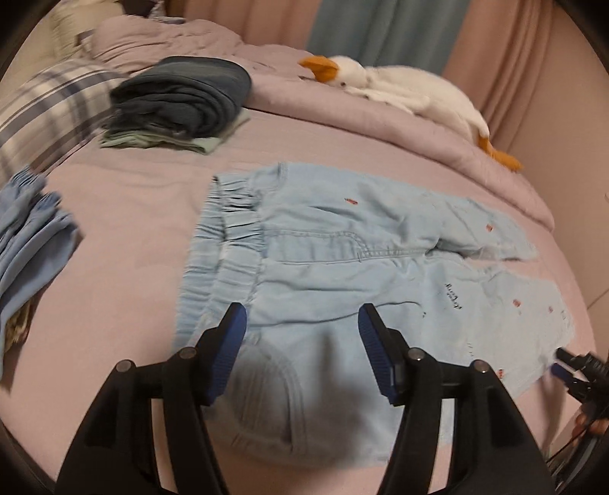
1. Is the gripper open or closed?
Open
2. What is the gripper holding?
Nothing is held between its fingers
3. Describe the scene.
A pair of light blue pants with an elastic waistband and small red marks is laid out on a bed with pink bedding, in front of a black gripper. Folded dark and green clothes, other blue clothing and a plaid pillow are on the left, and a white goose plush with an orange beak and feet lies toward the back. Pink and grey-blue curtains hang behind the bed, and part of another black gripper shows at the right edge.
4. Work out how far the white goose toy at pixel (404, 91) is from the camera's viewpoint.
Depth: 52.8 centimeters.
